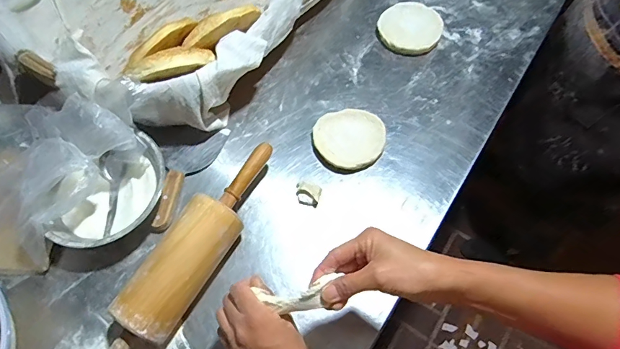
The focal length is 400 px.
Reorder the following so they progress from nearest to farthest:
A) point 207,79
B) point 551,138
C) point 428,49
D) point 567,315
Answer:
point 567,315 < point 207,79 < point 428,49 < point 551,138

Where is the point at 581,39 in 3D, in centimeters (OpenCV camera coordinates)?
(46.1, -22.9, 72.9)

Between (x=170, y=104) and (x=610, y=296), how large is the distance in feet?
1.767

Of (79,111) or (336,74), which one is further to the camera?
(336,74)

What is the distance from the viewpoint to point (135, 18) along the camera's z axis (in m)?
0.752

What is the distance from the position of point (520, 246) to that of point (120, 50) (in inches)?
46.02

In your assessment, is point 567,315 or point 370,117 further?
point 370,117

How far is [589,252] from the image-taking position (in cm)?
105.9

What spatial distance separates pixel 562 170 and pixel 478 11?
373mm

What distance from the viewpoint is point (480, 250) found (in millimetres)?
1246

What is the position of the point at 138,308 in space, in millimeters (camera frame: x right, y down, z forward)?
(-204, 158, 452)

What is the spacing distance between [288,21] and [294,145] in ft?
0.659

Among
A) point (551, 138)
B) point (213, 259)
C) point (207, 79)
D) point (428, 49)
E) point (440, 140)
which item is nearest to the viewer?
point (213, 259)

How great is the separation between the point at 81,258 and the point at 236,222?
0.804 feet

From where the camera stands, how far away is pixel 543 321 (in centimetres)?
36.4

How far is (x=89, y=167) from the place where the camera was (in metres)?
0.514

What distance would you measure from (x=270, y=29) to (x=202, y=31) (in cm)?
10.5

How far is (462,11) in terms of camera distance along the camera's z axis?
0.749 meters

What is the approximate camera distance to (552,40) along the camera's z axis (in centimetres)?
77.1

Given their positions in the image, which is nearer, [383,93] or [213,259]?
[213,259]

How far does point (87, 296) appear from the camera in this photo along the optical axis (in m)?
0.533

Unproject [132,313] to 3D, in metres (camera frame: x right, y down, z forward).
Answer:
(-0.209, 0.163, 0.449)

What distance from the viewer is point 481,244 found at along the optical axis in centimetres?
126.1
